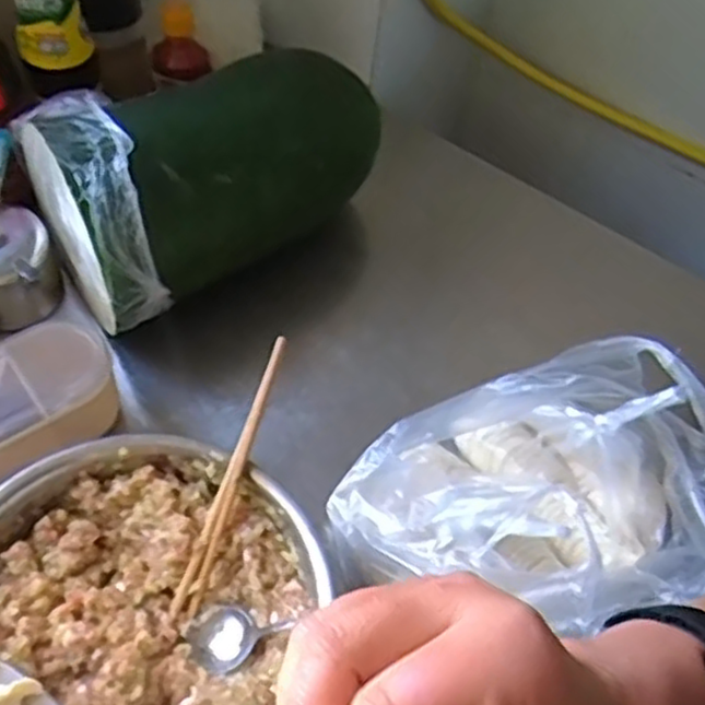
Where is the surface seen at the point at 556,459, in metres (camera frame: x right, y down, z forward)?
(0.166, 0.087, 0.657)

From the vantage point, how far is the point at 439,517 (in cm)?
56.0

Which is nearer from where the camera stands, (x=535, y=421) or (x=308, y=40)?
(x=535, y=421)

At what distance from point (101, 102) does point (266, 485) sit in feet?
1.165

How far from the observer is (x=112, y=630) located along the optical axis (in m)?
0.544

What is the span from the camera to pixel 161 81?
0.875m

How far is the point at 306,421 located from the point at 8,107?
40.3cm

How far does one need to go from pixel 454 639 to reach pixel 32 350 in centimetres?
53.6

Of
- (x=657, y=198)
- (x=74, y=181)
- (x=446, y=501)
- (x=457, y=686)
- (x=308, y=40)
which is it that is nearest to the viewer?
(x=457, y=686)

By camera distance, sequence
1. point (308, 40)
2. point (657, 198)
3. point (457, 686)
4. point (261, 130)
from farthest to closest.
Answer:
point (657, 198) > point (308, 40) > point (261, 130) > point (457, 686)

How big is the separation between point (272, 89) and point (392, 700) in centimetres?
65.7

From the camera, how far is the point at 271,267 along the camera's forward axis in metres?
0.803

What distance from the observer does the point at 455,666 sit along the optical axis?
0.647 ft

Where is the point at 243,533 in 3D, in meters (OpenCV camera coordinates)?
(-0.078, 0.130, 0.578)

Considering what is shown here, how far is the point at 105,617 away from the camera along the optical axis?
552 mm

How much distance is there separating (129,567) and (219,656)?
0.094m

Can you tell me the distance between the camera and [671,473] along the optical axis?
0.581 meters

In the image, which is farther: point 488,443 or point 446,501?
point 488,443

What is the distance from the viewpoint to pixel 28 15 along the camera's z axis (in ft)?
2.421

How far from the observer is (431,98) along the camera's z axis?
1.274 m

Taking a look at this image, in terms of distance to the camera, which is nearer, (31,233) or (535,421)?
(535,421)

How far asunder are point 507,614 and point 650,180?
106.4cm

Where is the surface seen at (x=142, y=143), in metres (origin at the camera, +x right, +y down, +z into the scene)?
(-0.169, -0.168, 0.655)
